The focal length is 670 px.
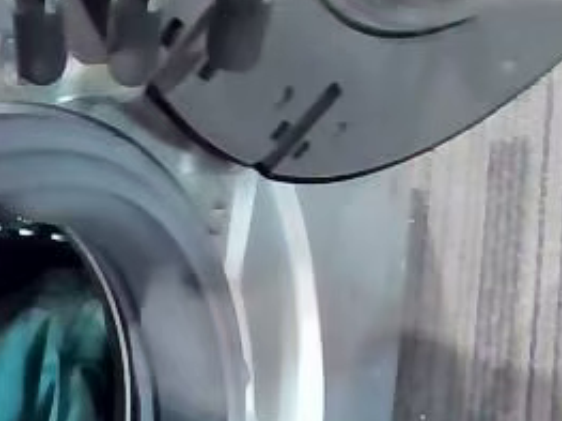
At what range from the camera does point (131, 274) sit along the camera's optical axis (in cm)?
37.9

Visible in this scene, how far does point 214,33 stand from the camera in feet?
0.564

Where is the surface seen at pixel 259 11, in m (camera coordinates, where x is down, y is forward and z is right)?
(-0.046, 0.159, -0.005)

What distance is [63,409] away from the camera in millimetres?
481

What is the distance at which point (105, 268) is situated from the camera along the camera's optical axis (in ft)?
1.245

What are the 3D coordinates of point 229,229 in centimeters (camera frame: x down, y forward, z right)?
(1.0, 36.3, -2.8)

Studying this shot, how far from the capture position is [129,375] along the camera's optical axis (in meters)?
0.427

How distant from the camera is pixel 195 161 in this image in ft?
1.056

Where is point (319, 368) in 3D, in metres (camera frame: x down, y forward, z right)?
(0.094, 0.415, 0.021)

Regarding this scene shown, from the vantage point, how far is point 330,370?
471 mm

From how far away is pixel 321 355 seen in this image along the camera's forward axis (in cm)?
41.8

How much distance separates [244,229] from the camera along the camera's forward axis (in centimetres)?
37.2
